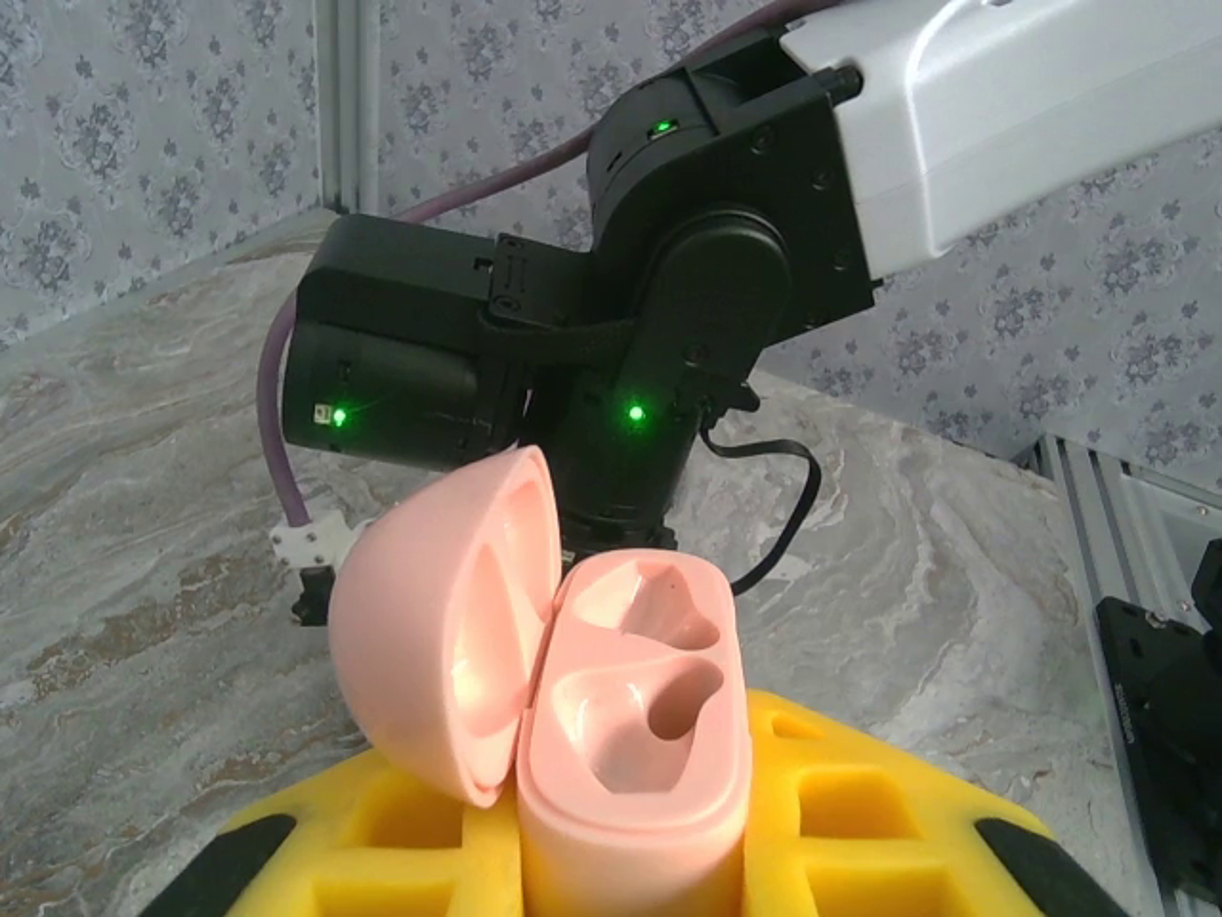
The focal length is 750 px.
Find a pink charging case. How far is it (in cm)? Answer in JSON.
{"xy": [631, 734], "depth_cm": 7.1}
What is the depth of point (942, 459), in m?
0.619
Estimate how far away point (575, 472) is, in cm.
22.8
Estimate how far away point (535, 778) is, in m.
0.060
